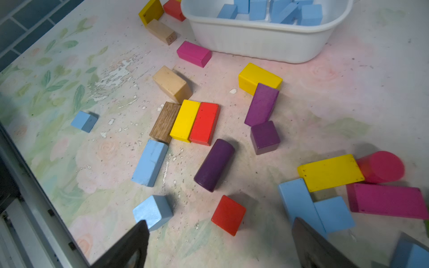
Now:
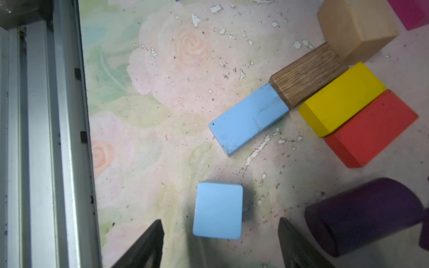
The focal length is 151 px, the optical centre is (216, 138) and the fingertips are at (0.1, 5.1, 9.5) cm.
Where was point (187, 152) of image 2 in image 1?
[131, 202]
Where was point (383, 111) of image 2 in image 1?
[203, 112]
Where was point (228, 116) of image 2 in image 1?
[138, 168]
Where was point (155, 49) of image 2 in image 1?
[89, 164]
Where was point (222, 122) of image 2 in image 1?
[136, 173]
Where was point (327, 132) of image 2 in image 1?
[186, 139]
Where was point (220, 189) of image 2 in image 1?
[144, 204]
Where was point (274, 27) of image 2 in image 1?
[144, 109]
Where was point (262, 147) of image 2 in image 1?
[167, 169]
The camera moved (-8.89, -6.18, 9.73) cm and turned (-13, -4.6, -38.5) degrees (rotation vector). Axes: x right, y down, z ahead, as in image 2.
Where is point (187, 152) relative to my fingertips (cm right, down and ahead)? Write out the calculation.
Same point in image 1: (131, 202)
Lens distortion: small, but non-square pixels can throw off triangulation
Depth by eye ~ 13.1 cm
Right of the camera = (x - centre x) * depth / focal length = (187 - 216) * 13.1 / 151 = -2.5 cm
Down from the camera = (y - centre y) * depth / focal length = (152 - 138) * 13.1 / 151 = 1.2 cm
Offset = (right, down, depth) - fingertips = (-2.5, 1.2, 13.1) - (0.1, 5.1, 9.5) = (-2.6, -3.9, 3.6) cm
Would closing now pinch that exact spot? no
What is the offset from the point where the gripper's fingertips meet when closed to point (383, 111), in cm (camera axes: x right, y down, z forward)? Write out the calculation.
Same point in image 1: (203, 112)
Lens distortion: small
Corrected for the turn = (203, 112) rotated by (13, 4.6, 38.5) degrees = (246, 79)
Parallax in x = 246 - 383 = -137 px
Pixels from centre = 246 - 216 = 30 px
Depth = (focal length * move right - pixels from centre * move ahead) / parallax = (151 * (-8.89) - 30 * 9.73) / (-137) = (-1342.39 - 291.9) / (-137) = -1634.29 / (-137) = 11.9 cm
Right of the camera = (x - centre x) * depth / focal length = (383 - 216) * 11.9 / 151 = 13.2 cm
Down from the camera = (y - centre y) * depth / focal length = (111 - 138) * 11.9 / 151 = -2.1 cm
Offset = (right, down, depth) - fingertips = (13.2, -2.1, 11.9) - (0.1, 5.1, 9.5) = (13.1, -7.2, 2.4) cm
Would closing now pinch that exact spot? no
